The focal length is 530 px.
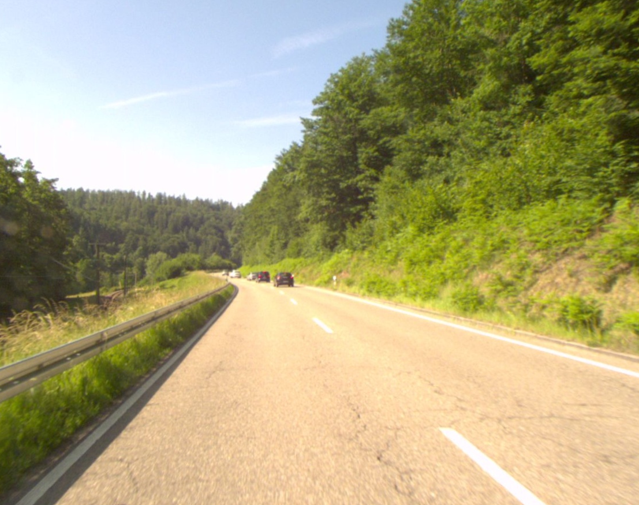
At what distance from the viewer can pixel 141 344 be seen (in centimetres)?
961

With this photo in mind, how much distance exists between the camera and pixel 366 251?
4452 centimetres

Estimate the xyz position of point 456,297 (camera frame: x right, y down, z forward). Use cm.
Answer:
(411, 142, 1669)

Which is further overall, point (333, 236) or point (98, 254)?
point (333, 236)

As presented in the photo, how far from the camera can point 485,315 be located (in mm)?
14765

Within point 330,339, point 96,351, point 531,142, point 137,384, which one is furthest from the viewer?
point 531,142

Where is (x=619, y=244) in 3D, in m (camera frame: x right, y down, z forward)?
(5.97, -0.12, 11.34)

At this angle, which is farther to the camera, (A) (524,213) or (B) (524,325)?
(A) (524,213)

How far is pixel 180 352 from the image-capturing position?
36.1 ft

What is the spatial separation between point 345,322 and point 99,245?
3138 centimetres

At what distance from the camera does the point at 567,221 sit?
48.2 ft

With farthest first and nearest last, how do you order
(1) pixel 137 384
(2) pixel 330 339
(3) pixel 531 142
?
(3) pixel 531 142
(2) pixel 330 339
(1) pixel 137 384

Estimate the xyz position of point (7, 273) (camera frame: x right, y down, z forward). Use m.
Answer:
(-34.55, 2.32, 54.61)

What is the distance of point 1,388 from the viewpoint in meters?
4.28

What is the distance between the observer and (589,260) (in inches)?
447

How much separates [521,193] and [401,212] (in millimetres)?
14285

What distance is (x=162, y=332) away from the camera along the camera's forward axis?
11137 mm

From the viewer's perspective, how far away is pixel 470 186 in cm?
2590

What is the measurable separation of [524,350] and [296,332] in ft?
18.1

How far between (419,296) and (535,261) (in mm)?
6130

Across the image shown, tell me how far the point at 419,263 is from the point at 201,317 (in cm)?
1163

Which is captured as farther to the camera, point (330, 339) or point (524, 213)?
point (524, 213)

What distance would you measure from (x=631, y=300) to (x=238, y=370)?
7413mm
